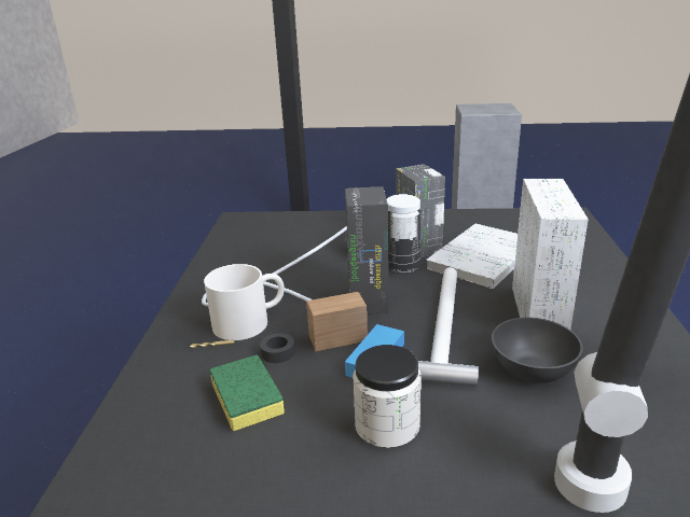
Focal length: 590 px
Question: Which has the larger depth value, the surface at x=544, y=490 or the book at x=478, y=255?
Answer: The book at x=478, y=255.

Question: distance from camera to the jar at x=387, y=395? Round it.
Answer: 67 cm.

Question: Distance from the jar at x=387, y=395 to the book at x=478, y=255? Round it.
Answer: 51 cm.

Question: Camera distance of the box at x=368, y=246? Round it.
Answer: 92 cm.

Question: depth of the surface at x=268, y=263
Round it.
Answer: 116 cm.

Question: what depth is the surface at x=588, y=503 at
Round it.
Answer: 61 cm.

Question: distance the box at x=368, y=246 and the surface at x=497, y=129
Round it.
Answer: 165 cm.

